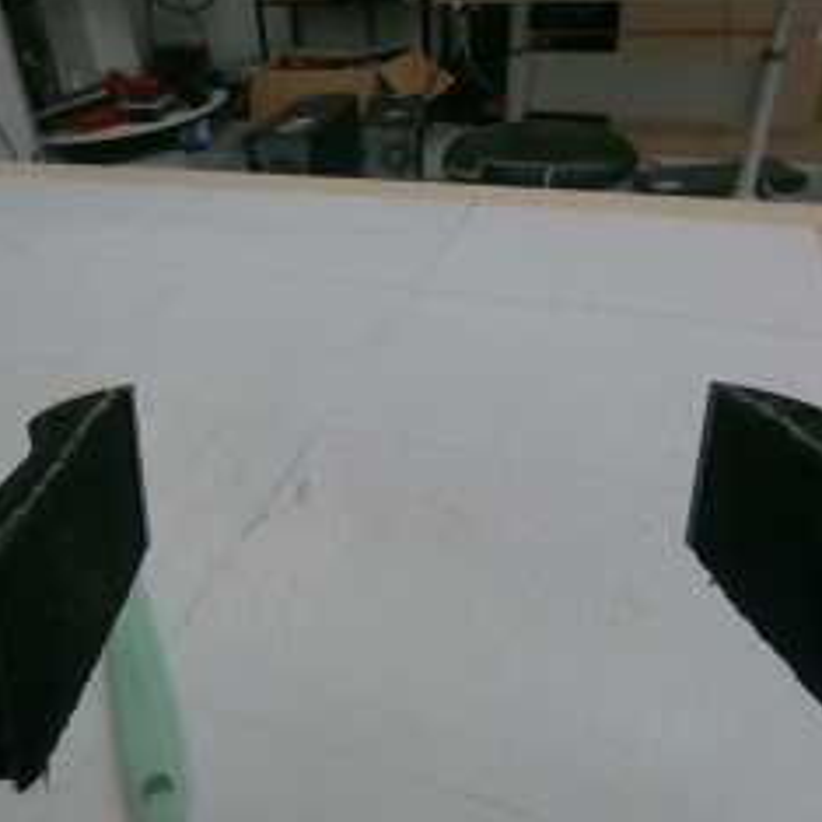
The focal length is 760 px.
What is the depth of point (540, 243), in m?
0.438
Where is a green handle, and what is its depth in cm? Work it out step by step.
Location: (145, 725)
Opposite edges: (114, 708), (169, 699)
Apparent size = sqrt((169 - 114)^2 + (708 - 699)^2) = 56 px
Physical size ≈ 1.5 cm
Depth = focal length * physical size / apparent size = 760 * 1.5 / 56 = 20.4 cm
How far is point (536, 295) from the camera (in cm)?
38.5
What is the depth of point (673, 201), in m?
0.475
